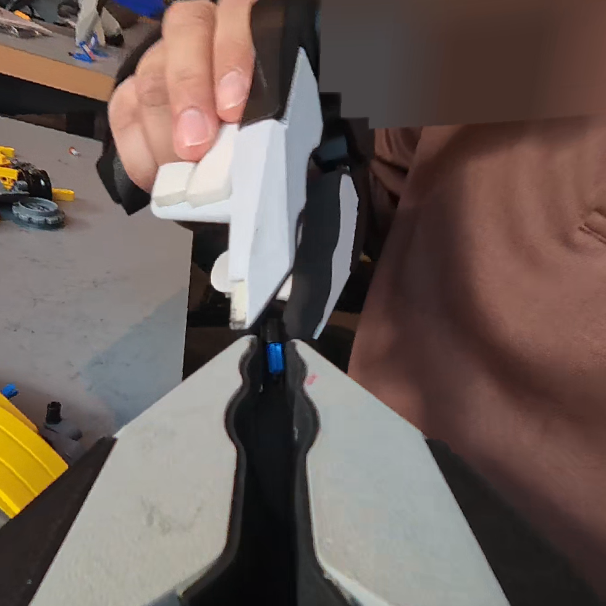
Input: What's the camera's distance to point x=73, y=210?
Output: 47.9 cm
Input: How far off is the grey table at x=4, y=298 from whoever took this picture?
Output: 31.7 cm
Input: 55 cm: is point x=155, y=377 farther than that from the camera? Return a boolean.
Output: false
